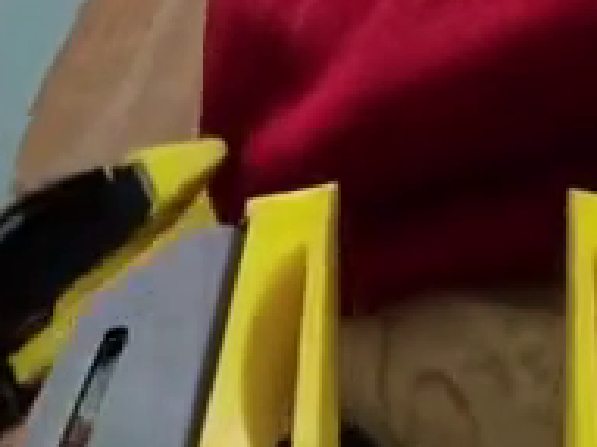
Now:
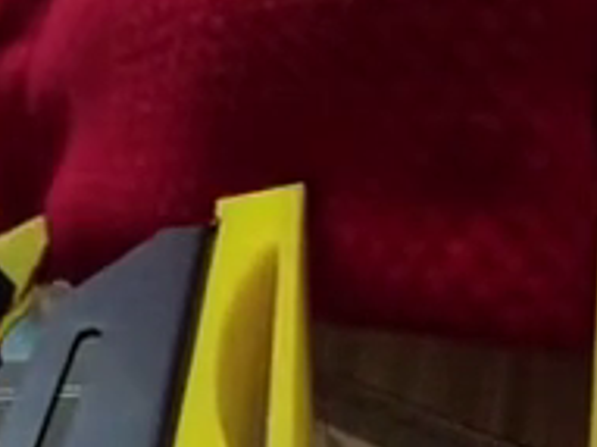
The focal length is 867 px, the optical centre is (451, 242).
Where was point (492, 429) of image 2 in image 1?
out of view
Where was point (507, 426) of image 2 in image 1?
out of view
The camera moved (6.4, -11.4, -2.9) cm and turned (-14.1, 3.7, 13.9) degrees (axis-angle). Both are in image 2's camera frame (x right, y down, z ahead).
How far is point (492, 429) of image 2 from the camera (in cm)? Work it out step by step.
Same point in image 1: out of view, so can't triangulate
Depth by eye ≈ 23.2 cm
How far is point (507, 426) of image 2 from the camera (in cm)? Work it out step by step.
Same point in image 1: out of view, so can't triangulate
Depth by eye ≈ 22.7 cm
